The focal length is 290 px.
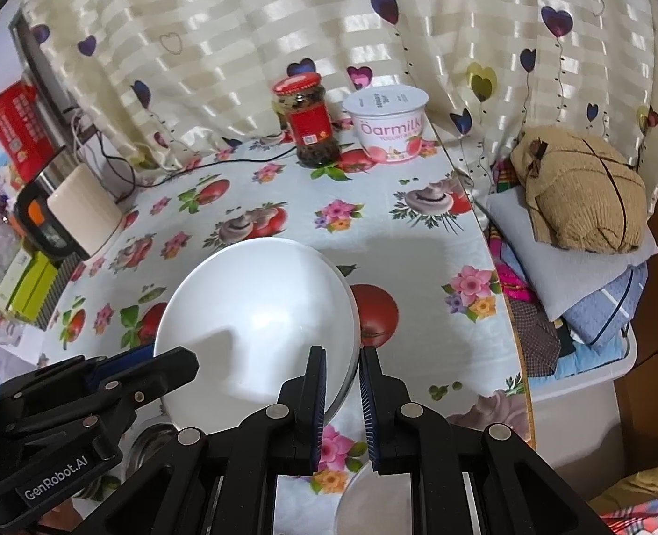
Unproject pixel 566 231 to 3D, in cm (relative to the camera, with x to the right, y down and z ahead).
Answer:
(35.7, -6.0, 32.4)

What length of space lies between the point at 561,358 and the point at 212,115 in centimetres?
81.0

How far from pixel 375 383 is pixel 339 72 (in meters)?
0.472

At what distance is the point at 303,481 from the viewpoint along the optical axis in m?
0.169

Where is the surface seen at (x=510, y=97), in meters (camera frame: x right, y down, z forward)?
(0.308, -0.297, 0.358)

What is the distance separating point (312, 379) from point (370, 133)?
33.0cm

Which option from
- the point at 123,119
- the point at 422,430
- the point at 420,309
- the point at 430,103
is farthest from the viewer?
the point at 123,119

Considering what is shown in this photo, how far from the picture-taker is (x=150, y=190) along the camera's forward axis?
564mm

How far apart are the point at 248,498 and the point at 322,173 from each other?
0.396m

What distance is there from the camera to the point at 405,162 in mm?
370

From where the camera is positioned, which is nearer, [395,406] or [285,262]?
[395,406]

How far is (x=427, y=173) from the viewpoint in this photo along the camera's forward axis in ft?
1.127

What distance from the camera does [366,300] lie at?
0.252 metres

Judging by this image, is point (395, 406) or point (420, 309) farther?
point (420, 309)

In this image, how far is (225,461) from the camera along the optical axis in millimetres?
61

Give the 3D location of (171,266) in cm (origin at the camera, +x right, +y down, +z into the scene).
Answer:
(-22.0, -0.4, 35.8)

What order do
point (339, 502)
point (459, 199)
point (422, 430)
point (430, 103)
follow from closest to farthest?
point (422, 430)
point (339, 502)
point (459, 199)
point (430, 103)

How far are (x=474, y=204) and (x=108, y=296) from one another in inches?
27.34

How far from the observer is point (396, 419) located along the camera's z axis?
0.074 metres

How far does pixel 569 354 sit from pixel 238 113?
791 millimetres

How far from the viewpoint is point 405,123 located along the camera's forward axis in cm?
31.9

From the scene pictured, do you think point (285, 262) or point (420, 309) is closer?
point (285, 262)

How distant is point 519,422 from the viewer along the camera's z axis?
15.0 centimetres
